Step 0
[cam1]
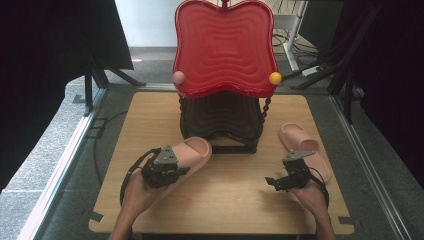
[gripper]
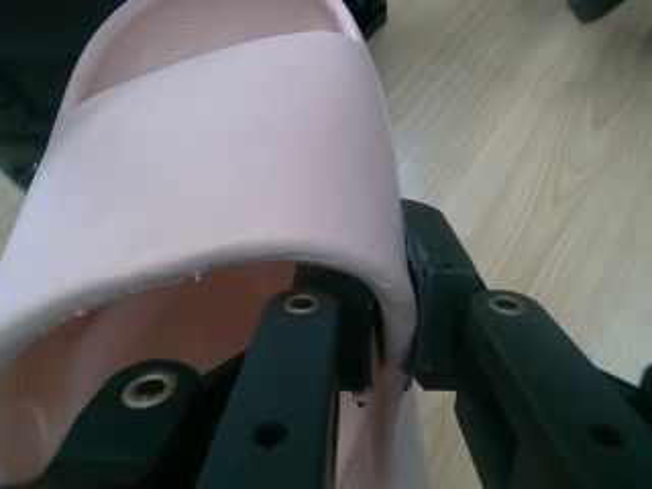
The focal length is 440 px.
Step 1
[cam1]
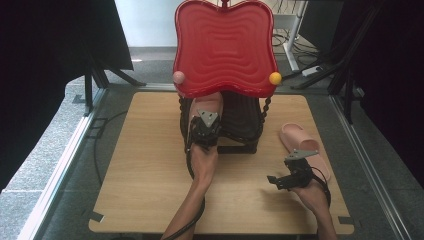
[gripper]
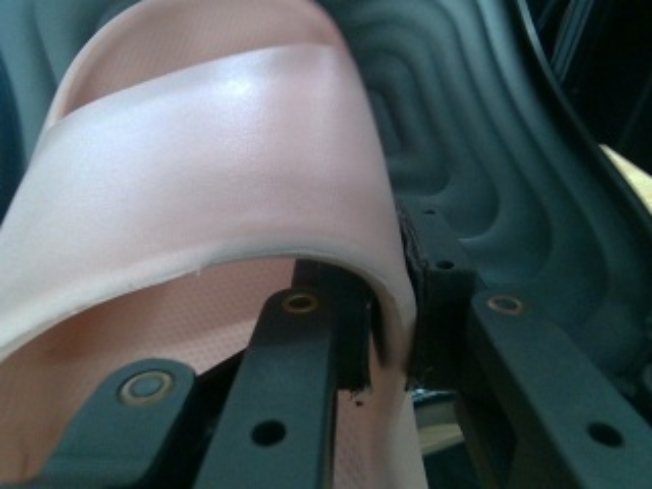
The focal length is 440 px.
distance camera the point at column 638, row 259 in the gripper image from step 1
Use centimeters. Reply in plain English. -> The point at column 638, row 259 in the gripper image from step 1 sits about 19.0 cm away.
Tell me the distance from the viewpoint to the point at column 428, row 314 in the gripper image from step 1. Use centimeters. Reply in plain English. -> That's 8.6 cm.
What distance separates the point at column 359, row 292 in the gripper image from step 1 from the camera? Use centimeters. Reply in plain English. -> I'd estimate 8.7 cm.
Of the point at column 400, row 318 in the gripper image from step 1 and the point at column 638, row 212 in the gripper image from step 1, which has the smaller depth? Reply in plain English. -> Should be the point at column 400, row 318 in the gripper image from step 1.
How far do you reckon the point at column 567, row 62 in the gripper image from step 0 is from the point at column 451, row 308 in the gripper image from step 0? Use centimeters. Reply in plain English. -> It comes to 30.9 cm.
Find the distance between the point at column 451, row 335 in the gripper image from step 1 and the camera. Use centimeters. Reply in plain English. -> About 8.6 cm from the camera.
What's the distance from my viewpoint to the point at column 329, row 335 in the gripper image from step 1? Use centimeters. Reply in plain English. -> Maybe 7.0 cm.
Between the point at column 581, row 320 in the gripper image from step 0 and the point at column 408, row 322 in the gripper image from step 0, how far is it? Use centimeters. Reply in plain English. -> Around 18.1 cm, point to point.
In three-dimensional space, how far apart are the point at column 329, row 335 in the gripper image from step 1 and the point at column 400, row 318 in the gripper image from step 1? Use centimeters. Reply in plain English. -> Approximately 2.2 cm.
